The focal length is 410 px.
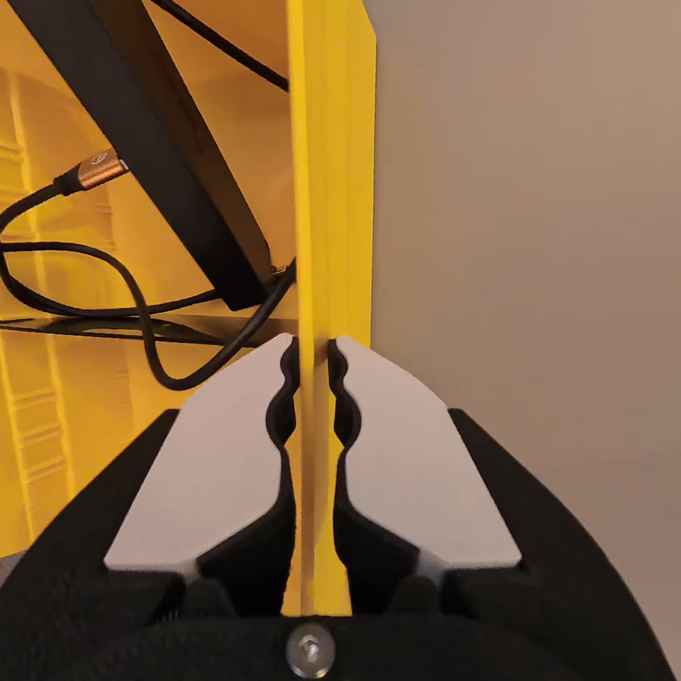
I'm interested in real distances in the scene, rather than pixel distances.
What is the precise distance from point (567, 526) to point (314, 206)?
0.339 feet

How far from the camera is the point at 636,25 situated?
16.6 centimetres

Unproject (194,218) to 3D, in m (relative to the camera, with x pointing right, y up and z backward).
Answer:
(-0.056, 0.046, -0.156)

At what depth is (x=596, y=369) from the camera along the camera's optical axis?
185 mm

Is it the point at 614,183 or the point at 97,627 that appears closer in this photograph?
the point at 97,627

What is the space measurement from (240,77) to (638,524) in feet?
0.95

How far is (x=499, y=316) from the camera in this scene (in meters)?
0.20

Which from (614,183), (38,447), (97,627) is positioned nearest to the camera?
(97,627)

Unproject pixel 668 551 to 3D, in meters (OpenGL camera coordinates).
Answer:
(0.142, -0.092, -0.184)

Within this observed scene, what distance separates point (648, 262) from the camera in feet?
0.57

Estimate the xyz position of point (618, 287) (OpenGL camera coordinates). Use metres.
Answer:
(0.113, 0.021, -0.179)

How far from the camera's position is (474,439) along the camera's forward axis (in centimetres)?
8.8

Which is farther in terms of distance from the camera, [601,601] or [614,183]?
[614,183]

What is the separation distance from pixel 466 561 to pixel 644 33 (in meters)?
0.20

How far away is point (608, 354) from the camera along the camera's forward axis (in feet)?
0.60

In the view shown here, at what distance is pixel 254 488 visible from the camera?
74mm

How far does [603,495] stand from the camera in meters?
0.19

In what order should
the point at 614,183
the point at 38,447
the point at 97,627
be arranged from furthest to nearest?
1. the point at 38,447
2. the point at 614,183
3. the point at 97,627

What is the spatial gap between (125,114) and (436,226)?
0.13m

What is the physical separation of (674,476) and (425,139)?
18.2cm

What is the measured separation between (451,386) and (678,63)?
0.15 m

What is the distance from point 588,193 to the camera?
0.18 metres
